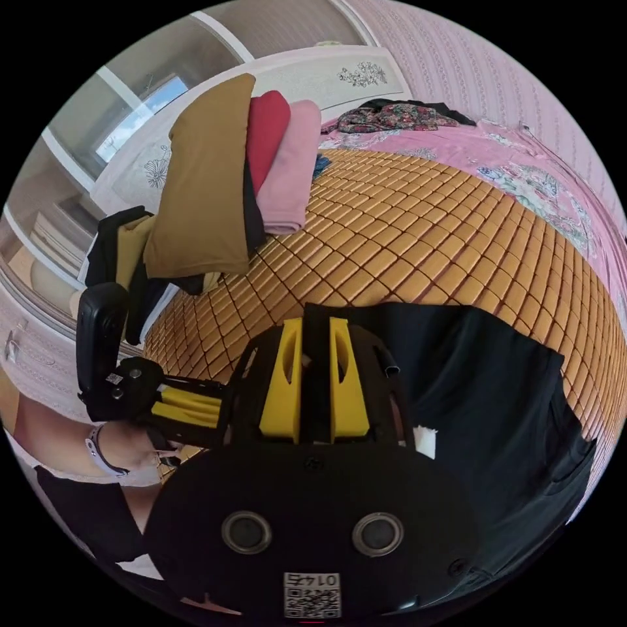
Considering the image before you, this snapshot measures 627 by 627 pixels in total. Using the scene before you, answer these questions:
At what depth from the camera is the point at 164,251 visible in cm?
22.1

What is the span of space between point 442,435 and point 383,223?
9.25 inches

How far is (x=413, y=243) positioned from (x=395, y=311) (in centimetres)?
9.4

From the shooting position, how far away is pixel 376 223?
0.210 metres

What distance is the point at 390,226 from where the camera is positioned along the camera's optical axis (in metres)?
0.200

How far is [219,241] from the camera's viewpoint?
8.25 inches

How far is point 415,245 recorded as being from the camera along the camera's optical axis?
0.582 ft

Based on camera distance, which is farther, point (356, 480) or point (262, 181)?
point (262, 181)

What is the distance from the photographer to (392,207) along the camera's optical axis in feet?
0.709

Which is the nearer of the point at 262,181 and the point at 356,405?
the point at 356,405

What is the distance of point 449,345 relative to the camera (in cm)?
12.3

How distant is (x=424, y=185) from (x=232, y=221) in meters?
0.291

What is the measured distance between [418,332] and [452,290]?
5.9cm

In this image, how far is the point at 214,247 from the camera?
0.702 ft

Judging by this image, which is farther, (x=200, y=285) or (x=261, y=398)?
(x=200, y=285)

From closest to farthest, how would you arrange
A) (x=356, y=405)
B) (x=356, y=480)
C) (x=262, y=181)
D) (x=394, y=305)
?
1. (x=356, y=480)
2. (x=356, y=405)
3. (x=394, y=305)
4. (x=262, y=181)

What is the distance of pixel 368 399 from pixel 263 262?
0.244 m

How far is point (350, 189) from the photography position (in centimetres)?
26.5

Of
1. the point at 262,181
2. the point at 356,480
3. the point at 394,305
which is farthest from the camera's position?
the point at 262,181

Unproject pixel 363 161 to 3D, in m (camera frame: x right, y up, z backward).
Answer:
(0.109, 0.350, -0.307)

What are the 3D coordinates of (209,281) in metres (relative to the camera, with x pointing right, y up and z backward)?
(-0.169, 0.062, -0.266)

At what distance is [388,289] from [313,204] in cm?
21.6

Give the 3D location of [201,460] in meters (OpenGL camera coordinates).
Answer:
(-0.036, -0.045, -0.042)
